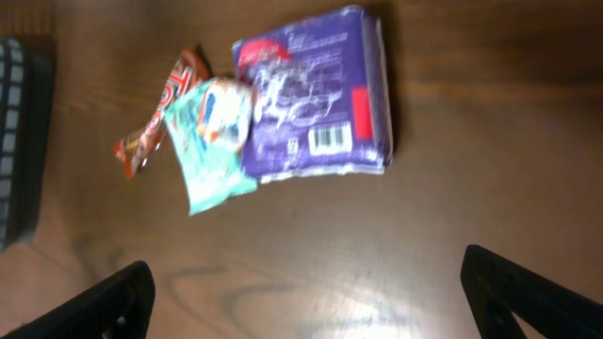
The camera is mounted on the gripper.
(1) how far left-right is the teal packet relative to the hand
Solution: Left 7.4 cm.
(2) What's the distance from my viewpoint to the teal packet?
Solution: Around 24.8 cm.
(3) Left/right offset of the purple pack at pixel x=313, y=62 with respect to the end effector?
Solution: Right 1.0 cm.
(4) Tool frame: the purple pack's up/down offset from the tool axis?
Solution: Up 4.7 cm.
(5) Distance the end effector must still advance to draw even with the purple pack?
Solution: Around 17.9 cm.
